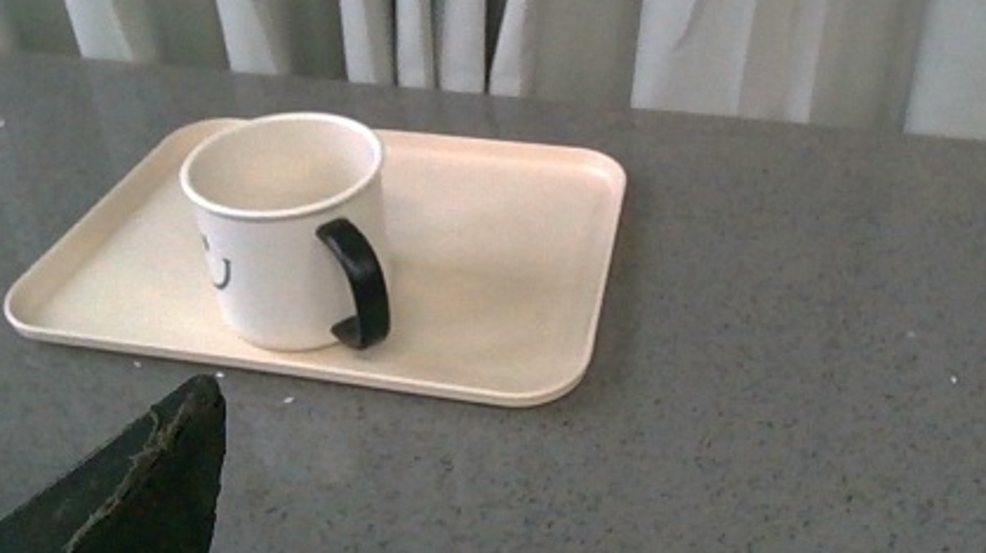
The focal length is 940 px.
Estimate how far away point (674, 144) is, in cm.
63.4
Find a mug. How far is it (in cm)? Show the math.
Pixel: (283, 187)
Endpoints: (280, 116), (290, 349)
Size in pixels = sqrt((290 - 280)**2 + (349 - 116)**2) = 233 px
Real size ~ 11.6 cm
Depth = focal length * real size / size in pixels = 940 * 11.6 / 233 = 46.8 cm
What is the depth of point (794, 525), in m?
0.370
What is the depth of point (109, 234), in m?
0.540
